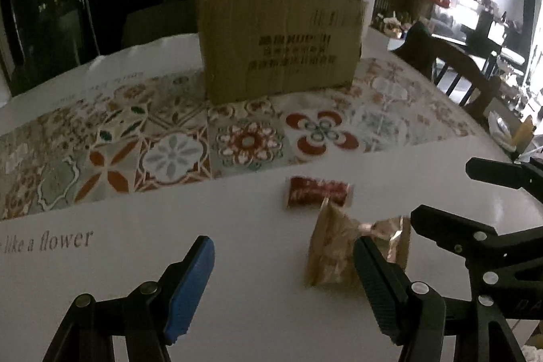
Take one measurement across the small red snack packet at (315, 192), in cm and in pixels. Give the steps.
Real span ≈ 5.6 cm
Endpoints: (288, 192), (350, 192)
Apparent span = 350 − 288 = 62 px
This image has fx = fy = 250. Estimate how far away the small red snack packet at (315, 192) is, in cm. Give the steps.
Distance = focal length × real span ÷ apparent span = 250 × 5.6 ÷ 62 = 22.6 cm
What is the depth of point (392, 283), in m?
0.077
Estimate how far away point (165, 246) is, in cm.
18.6
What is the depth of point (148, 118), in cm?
30.5
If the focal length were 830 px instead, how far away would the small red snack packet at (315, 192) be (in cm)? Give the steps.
Distance = focal length × real span ÷ apparent span = 830 × 5.6 ÷ 62 = 75.0 cm
